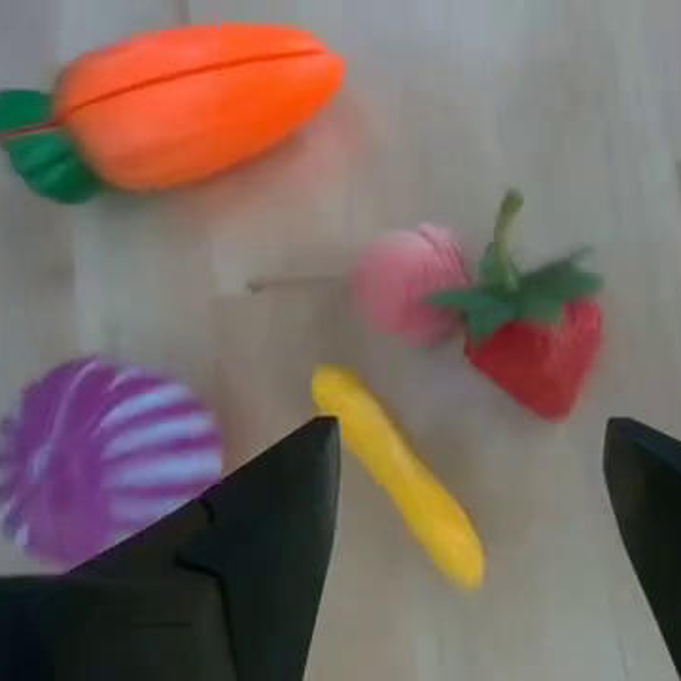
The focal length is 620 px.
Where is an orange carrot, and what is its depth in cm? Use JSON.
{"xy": [178, 104], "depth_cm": 15.4}
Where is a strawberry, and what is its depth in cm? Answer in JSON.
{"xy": [538, 341], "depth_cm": 13.5}
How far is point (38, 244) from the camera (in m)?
0.20
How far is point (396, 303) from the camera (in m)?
0.15
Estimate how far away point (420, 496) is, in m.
0.16
